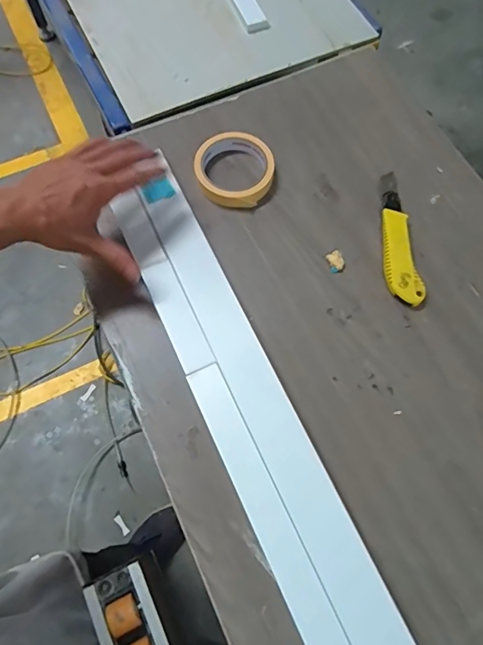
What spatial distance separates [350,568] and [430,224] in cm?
38.8

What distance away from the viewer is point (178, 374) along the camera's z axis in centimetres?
49.7

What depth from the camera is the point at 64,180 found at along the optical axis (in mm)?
443

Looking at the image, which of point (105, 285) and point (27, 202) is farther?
point (105, 285)

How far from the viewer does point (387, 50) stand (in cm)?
192.2

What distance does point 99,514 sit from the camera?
128.3 cm

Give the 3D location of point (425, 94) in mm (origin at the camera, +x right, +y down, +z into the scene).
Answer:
(707, -876, 1796)

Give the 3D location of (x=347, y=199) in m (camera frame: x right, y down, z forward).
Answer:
(0.129, -0.150, 0.571)

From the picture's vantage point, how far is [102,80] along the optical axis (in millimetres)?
1078

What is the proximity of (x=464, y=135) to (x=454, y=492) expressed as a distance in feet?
5.57

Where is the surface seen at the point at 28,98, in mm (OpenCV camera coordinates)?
(-842, -887, 1853)

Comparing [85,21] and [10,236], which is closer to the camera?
[10,236]

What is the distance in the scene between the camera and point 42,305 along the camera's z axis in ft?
4.81

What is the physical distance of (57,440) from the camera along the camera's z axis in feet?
4.45

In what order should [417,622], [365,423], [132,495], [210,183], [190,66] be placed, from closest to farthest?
[417,622]
[365,423]
[210,183]
[190,66]
[132,495]

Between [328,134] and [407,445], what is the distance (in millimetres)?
393

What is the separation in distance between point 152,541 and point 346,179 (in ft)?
3.41

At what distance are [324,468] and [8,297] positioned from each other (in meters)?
1.33

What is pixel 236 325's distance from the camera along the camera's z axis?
1.650 feet

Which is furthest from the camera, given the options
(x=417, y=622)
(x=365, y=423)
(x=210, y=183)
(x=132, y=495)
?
(x=132, y=495)

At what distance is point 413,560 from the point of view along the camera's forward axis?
16.73 inches

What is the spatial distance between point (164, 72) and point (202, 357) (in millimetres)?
835

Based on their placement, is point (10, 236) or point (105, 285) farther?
point (105, 285)
